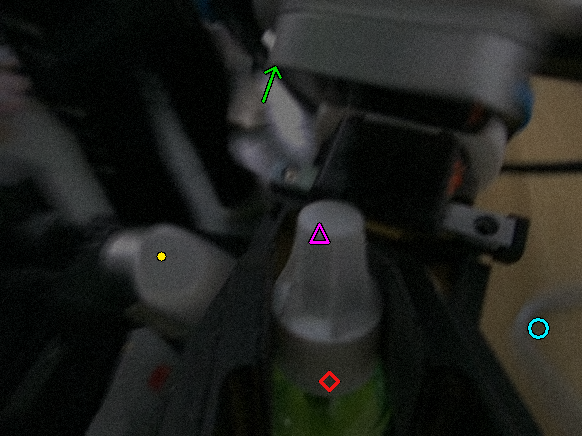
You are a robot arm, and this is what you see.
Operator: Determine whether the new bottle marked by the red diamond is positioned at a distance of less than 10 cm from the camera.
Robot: Yes
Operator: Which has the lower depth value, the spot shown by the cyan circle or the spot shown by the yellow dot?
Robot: Looking at the spot shown by the cyan circle and the spot shown by the yellow dot, what sits nearer the lens is the spot shown by the cyan circle.
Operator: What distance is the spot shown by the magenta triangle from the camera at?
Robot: The camera is separated from the spot shown by the magenta triangle by 7.3 cm.
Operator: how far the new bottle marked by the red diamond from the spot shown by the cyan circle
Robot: The Euclidean distance from the new bottle marked by the red diamond to the spot shown by the cyan circle measures 21.6 cm.
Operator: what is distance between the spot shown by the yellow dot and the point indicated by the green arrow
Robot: The distance separating the spot shown by the yellow dot and the point indicated by the green arrow is roughly 28.4 cm.
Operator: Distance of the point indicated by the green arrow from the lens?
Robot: From where the picture was taken, the point indicated by the green arrow is about 7.8 cm away.
